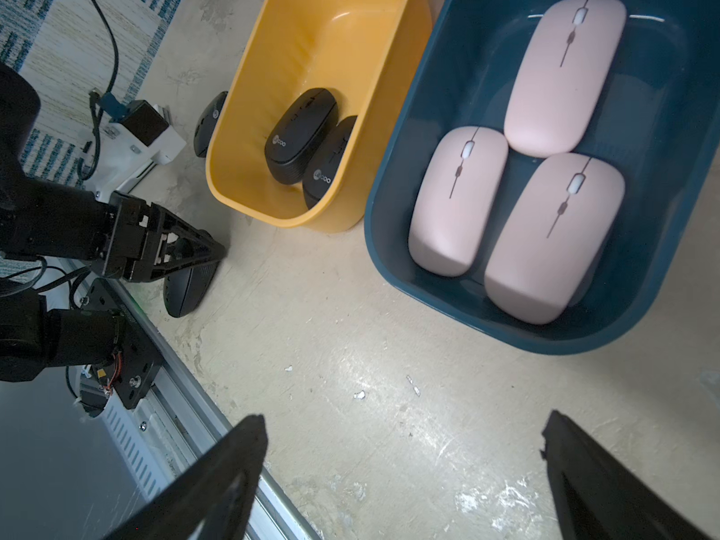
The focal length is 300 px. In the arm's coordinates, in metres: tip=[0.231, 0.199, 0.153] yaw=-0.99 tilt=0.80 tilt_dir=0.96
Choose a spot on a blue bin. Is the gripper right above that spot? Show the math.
Blue bin: at (686, 46)
Going straight down, the gripper lands at: (472, 393)
Gap right in the picture ~ 0.154 m
Gap up in the picture ~ 0.211 m
Picture right, in the arm's axes = (cos(yaw), sin(yaw)) = (cos(-0.99), sin(-0.99)) = (0.549, -0.836)
Picture up, in the arm's axes = (-sin(yaw), cos(yaw)) = (0.836, 0.549)
Move = gap right * picture right + gap up * picture up = 0.154 * (0.549, -0.836) + 0.211 * (0.836, 0.549) = (0.261, -0.013) m
New position = tip + move = (0.231, 0.199) + (0.261, -0.013) = (0.492, 0.186) m
Length of the move = sqrt(0.261**2 + (-0.013)**2) = 0.261 m
Lined up (within 0.02 m)? 0.261 >= 0.02, so no
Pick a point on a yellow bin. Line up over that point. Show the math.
Yellow bin: at (347, 47)
Going straight down, the gripper lands at: (472, 393)
Gap right in the picture ~ -0.114 m
Gap up in the picture ~ 0.321 m
Picture right, in the arm's axes = (cos(yaw), sin(yaw)) = (cos(-0.99), sin(-0.99)) = (0.549, -0.836)
Picture up, in the arm's axes = (-sin(yaw), cos(yaw)) = (0.836, 0.549)
Move = gap right * picture right + gap up * picture up = -0.114 * (0.549, -0.836) + 0.321 * (0.836, 0.549) = (0.206, 0.272) m
New position = tip + move = (0.231, 0.199) + (0.206, 0.272) = (0.437, 0.471) m
Length of the move = sqrt(0.206**2 + 0.272**2) = 0.341 m
Lined up to begin with (within 0.02 m)? 0.341 >= 0.02, so no
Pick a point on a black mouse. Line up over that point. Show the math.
Black mouse: at (308, 120)
Going straight down, the gripper lands at: (472, 393)
Gap right in the picture ~ -0.143 m
Gap up in the picture ~ 0.230 m
Picture right, in the arm's axes = (cos(yaw), sin(yaw)) = (cos(-0.99), sin(-0.99)) = (0.549, -0.836)
Picture up, in the arm's axes = (-sin(yaw), cos(yaw)) = (0.836, 0.549)
Move = gap right * picture right + gap up * picture up = -0.143 * (0.549, -0.836) + 0.230 * (0.836, 0.549) = (0.114, 0.246) m
New position = tip + move = (0.231, 0.199) + (0.114, 0.246) = (0.345, 0.445) m
Length of the move = sqrt(0.114**2 + 0.246**2) = 0.271 m
Lined up to begin with (within 0.02 m)? 0.271 >= 0.02, so no
